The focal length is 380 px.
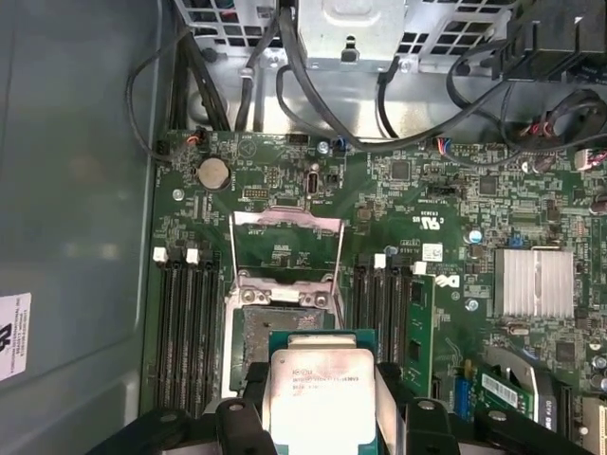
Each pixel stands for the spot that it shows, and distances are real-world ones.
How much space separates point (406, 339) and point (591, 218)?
0.482ft

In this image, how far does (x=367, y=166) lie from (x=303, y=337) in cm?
13.2

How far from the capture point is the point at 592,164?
24.3cm

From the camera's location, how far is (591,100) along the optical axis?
0.752ft

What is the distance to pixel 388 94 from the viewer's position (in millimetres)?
265

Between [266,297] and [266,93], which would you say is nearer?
[266,297]

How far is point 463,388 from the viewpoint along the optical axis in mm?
229

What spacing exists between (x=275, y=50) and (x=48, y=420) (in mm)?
249

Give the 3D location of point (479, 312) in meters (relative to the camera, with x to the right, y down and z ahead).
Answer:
(0.115, 0.052, 0.242)

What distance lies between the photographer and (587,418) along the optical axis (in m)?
0.232

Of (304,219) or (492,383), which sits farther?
(304,219)

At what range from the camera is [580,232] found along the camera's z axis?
244 mm

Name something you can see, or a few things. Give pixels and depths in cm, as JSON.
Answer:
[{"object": "cpu cover", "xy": [288, 221], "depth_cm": 24.7}]

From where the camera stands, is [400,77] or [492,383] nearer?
[492,383]

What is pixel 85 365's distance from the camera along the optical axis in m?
0.184

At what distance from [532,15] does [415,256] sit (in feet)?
0.464

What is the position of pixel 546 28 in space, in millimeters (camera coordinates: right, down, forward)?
(116, -96, 176)

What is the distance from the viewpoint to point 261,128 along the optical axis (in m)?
0.266
